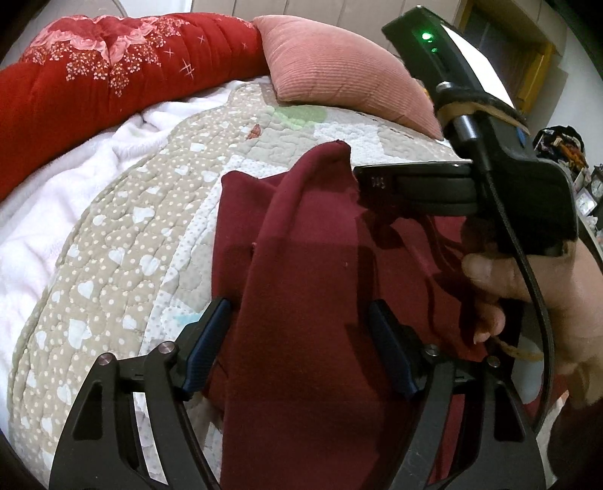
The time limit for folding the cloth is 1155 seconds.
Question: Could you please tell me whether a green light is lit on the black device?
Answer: Yes, it is lit.

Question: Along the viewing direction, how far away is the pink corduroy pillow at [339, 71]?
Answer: 11.0in.

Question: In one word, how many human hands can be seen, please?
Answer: One

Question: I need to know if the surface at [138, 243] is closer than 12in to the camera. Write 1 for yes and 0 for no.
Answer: 1

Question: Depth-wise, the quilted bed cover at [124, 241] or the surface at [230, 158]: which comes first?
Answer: The quilted bed cover at [124, 241].

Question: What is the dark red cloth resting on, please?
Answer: A bed with a quilted cover

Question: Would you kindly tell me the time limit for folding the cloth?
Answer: The time limit for folding the cloth is 1155 seconds.

